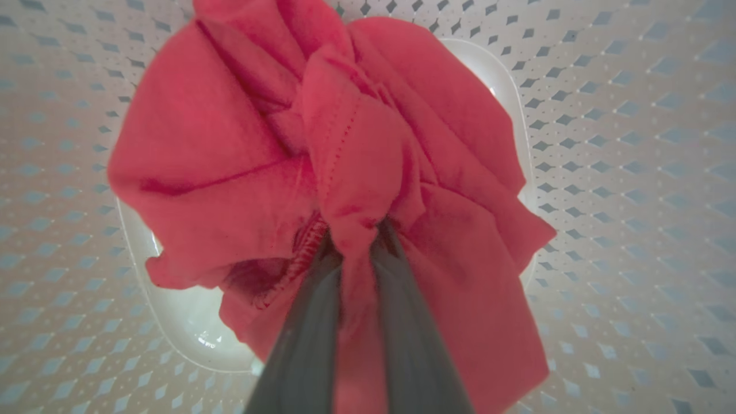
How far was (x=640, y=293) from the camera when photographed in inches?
4.90

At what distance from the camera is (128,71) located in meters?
0.133

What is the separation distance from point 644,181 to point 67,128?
0.266 metres

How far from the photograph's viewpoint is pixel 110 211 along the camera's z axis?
6.33 inches

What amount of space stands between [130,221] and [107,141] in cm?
4.9

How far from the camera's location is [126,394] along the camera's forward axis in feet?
0.471

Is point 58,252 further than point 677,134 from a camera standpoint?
Yes

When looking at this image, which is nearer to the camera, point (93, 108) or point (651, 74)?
point (651, 74)

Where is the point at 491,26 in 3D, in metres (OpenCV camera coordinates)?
(0.062, -0.085, 0.136)

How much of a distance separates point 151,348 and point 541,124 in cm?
26.6

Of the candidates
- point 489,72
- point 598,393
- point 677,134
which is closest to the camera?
point 677,134

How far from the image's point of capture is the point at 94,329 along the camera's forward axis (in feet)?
0.458

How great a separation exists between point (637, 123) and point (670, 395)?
110 millimetres

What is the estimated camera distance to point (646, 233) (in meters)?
0.119

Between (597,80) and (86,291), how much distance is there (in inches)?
10.57

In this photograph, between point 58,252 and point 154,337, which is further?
point 154,337

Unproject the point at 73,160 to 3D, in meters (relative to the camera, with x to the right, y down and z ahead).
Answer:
(-0.150, -0.020, 0.139)

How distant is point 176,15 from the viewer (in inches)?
4.45

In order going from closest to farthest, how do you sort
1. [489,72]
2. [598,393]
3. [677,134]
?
[677,134], [598,393], [489,72]

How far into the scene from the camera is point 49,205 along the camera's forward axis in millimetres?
130

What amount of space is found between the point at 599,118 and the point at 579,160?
0.024 m

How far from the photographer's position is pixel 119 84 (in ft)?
0.451

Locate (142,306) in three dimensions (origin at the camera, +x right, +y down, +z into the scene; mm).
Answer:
(-136, 65, 168)
